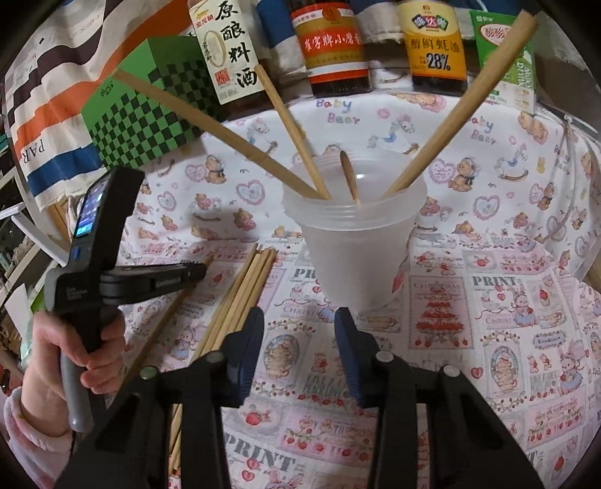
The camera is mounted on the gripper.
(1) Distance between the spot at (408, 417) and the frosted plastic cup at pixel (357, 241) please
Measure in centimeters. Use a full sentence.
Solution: The straight-line distance between the spot at (408, 417) and the frosted plastic cup at pixel (357, 241) is 9.2 cm.
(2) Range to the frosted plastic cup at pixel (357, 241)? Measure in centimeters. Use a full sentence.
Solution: The z-distance from the camera to the frosted plastic cup at pixel (357, 241) is 12.2 cm.
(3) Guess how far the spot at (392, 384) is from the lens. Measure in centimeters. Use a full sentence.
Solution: The distance from the camera to the spot at (392, 384) is 6.1 cm.
